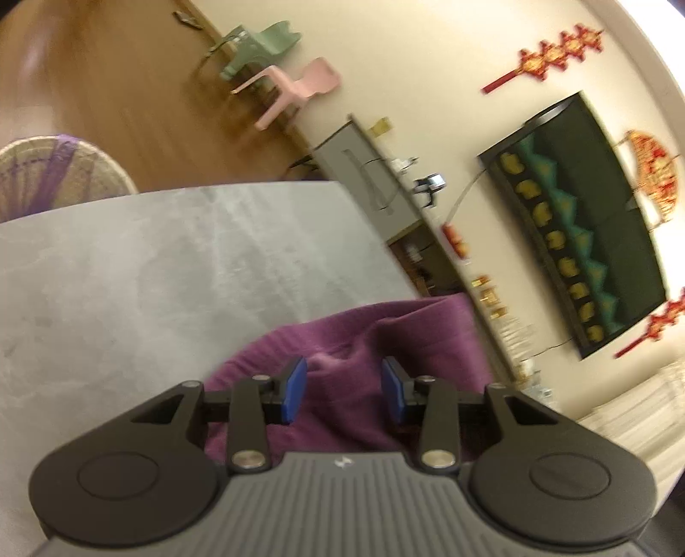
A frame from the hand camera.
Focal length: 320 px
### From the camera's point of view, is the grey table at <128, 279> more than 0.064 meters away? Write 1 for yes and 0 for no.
1

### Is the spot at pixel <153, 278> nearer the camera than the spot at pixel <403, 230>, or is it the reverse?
the spot at pixel <153, 278>

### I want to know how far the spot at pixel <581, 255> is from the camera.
1.43 meters

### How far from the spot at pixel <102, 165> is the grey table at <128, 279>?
0.34 meters

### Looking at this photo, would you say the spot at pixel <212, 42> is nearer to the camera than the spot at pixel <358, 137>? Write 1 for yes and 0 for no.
0

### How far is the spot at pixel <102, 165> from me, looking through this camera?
0.33 meters

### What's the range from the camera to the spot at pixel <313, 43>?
1.63 meters

